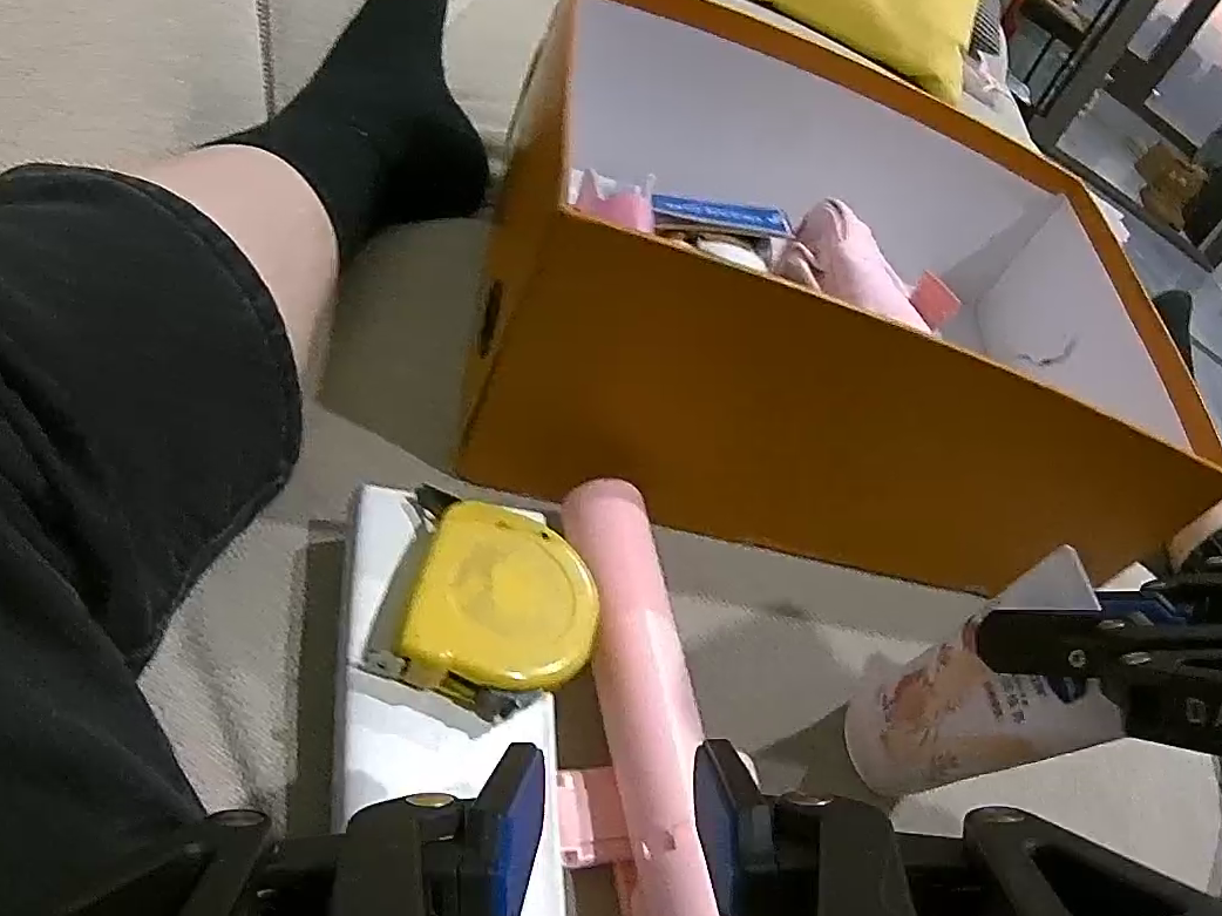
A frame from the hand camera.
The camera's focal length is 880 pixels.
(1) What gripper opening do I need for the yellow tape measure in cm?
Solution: 4.6 centimetres
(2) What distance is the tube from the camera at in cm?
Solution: 23.4 centimetres
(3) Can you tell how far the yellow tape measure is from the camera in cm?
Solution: 20.5 centimetres
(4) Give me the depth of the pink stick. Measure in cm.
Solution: 22.7 centimetres
